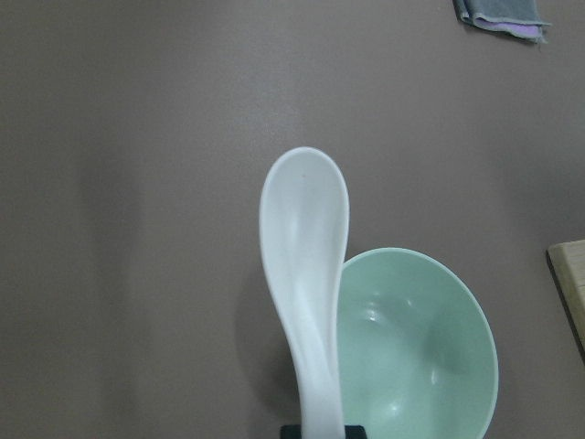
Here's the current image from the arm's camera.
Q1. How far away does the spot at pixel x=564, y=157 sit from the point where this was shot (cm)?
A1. 45.6 cm.

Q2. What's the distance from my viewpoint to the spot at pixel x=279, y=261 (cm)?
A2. 15.7 cm.

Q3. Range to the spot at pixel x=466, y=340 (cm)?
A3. 29.1 cm.

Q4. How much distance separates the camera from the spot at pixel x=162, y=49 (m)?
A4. 0.336 m.

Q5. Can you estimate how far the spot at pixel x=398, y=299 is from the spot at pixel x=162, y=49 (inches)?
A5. 10.4 in.

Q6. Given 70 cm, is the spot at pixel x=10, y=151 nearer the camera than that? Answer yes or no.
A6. Yes.

